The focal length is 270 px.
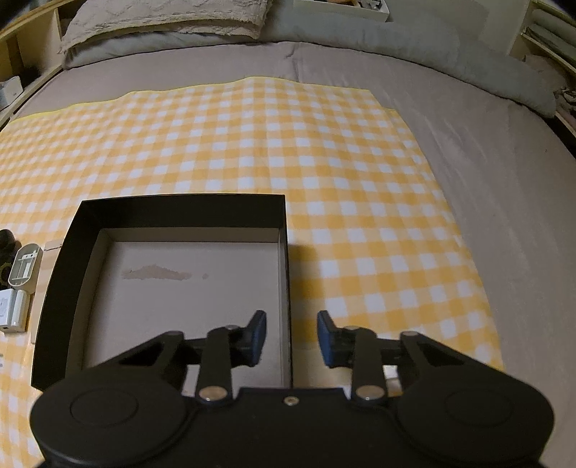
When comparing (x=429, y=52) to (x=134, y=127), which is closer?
(x=134, y=127)

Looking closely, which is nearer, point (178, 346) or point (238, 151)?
point (178, 346)

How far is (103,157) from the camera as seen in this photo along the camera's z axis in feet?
1.041

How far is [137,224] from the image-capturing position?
0.740ft

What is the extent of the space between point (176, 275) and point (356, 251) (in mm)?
179

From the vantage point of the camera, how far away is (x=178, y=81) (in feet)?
1.486

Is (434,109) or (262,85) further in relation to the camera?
(434,109)

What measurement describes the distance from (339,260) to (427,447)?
23.1cm

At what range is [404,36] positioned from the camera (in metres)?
0.613

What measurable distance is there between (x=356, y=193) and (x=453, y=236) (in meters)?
0.138

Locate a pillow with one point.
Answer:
(169, 14)

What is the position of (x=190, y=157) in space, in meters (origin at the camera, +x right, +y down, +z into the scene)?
(-0.141, -0.123, 0.323)

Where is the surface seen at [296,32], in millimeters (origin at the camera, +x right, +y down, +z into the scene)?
(1, -649, 607)

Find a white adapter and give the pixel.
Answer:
(13, 311)

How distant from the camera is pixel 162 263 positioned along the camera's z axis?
0.238 metres

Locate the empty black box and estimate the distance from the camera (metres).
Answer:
(179,212), 0.217 metres

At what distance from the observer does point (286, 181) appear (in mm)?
312

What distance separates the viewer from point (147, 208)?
0.211 meters

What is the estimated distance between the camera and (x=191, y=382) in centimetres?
17.1

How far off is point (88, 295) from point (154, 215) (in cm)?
10.9
